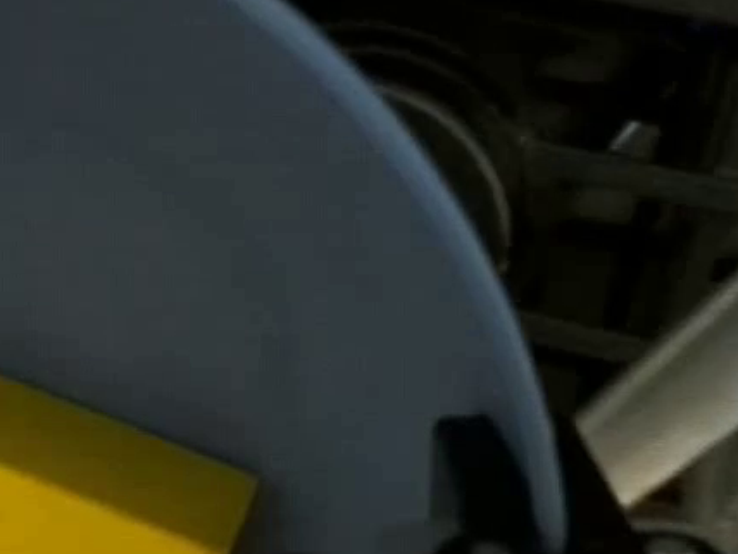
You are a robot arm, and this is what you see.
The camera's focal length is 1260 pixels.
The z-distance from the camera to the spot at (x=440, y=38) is 0.40 m.
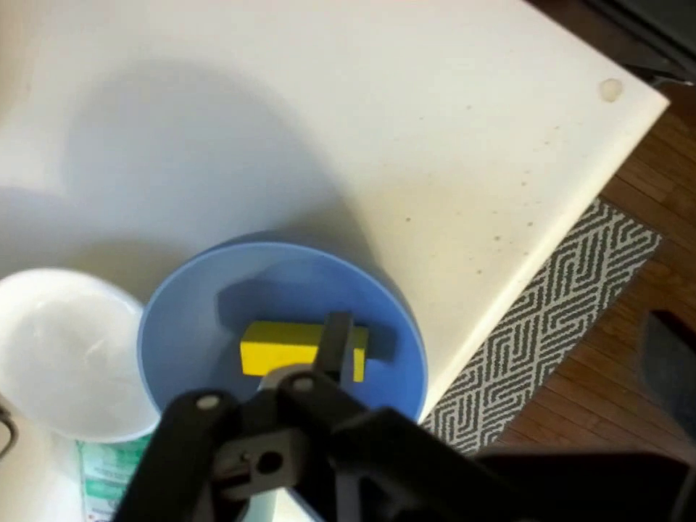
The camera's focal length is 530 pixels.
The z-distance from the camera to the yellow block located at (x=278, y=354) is 0.35 m.
